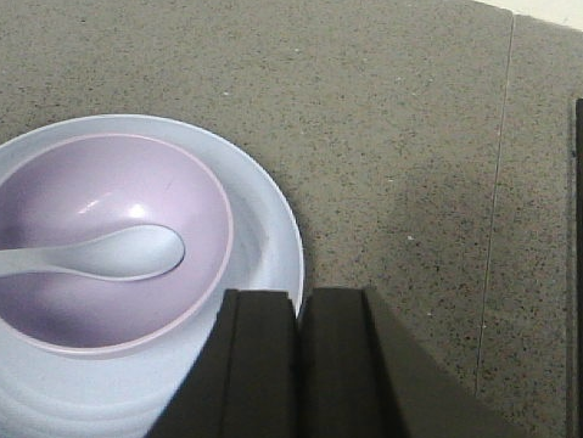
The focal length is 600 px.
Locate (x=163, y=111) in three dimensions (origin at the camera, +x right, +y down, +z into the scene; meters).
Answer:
(-0.097, -0.082, 0.456)

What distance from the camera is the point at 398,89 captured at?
0.499m

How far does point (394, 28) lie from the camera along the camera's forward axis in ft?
1.783

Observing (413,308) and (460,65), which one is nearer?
(413,308)

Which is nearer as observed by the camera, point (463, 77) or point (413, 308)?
point (413, 308)

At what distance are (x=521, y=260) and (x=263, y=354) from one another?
363 millimetres

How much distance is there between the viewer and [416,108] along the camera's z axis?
1.603 ft

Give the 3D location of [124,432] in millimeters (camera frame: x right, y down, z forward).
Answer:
(-84, 108, 318)

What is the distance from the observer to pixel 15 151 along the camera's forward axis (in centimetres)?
38.8

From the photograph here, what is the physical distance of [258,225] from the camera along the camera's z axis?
0.388 m

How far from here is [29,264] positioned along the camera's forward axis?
12.23 inches

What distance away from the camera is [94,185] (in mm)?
371

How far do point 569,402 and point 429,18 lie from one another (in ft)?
1.165

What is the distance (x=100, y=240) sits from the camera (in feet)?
1.187

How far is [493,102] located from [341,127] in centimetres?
13.9

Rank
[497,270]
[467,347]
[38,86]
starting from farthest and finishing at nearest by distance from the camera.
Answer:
[38,86] → [497,270] → [467,347]

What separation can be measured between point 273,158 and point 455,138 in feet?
0.490

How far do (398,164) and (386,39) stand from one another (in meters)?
0.146

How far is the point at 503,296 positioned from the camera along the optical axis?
15.74 inches

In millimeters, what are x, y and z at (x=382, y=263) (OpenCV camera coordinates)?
(61, 29, 402)

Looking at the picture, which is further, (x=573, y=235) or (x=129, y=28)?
(x=129, y=28)

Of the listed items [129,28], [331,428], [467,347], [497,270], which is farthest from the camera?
[129,28]

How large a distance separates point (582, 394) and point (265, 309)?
326 mm
